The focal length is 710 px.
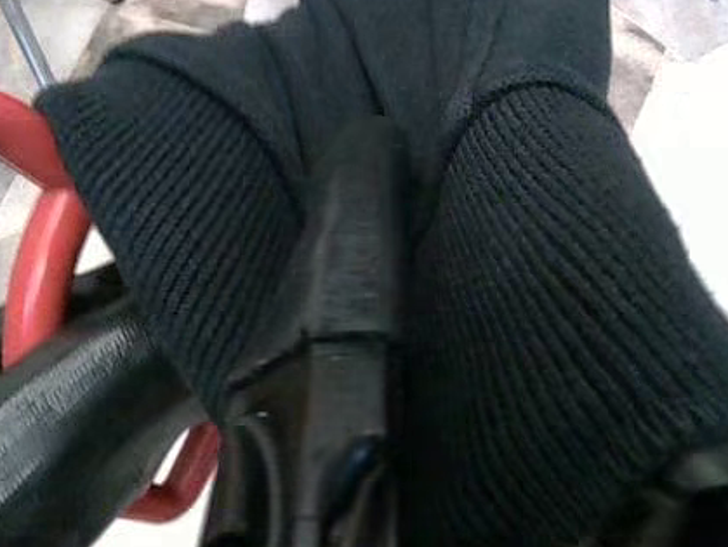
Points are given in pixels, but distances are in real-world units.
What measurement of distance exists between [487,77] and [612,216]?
0.03 m

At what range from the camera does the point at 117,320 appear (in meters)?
0.09

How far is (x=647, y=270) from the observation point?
0.199 ft

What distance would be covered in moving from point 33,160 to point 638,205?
75mm

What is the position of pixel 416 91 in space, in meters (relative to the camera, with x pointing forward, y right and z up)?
(0.101, 0.008, 0.027)

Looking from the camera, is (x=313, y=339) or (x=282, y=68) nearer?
(x=313, y=339)

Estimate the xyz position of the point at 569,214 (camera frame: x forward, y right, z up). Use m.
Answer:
(0.066, 0.019, 0.006)

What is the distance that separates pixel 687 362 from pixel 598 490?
1.3 cm

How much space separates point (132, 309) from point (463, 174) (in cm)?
4.7

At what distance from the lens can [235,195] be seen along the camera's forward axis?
0.09m

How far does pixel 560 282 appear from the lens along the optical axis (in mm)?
62

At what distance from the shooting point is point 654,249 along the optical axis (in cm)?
6.2

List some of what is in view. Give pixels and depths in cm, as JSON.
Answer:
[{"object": "garment", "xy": [497, 197], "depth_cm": 7.2}]

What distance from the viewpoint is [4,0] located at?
873 millimetres

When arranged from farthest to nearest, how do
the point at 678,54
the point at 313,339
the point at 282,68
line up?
the point at 678,54, the point at 282,68, the point at 313,339

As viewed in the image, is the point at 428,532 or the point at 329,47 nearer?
the point at 428,532

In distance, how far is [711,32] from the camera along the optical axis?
90.1cm

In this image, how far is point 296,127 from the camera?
107 millimetres
